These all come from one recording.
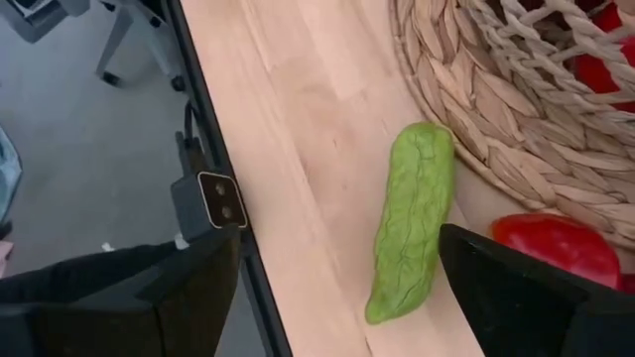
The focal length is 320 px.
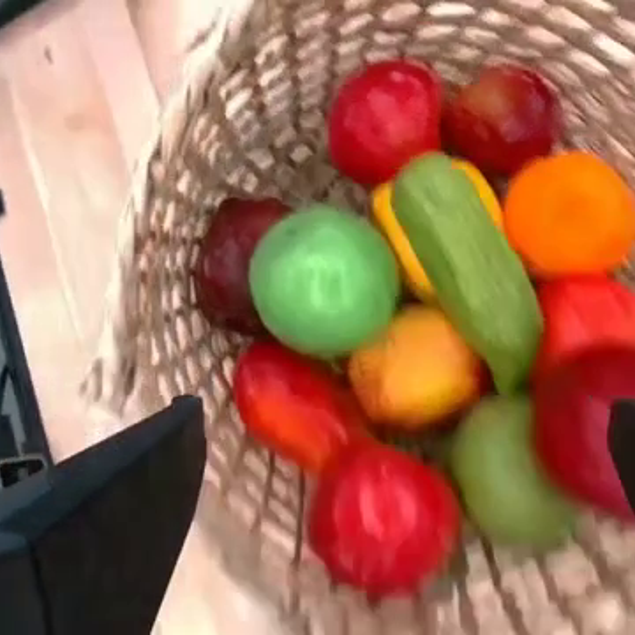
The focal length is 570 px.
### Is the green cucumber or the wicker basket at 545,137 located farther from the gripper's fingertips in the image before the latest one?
wicker basket

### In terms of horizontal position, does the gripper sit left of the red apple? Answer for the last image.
Yes

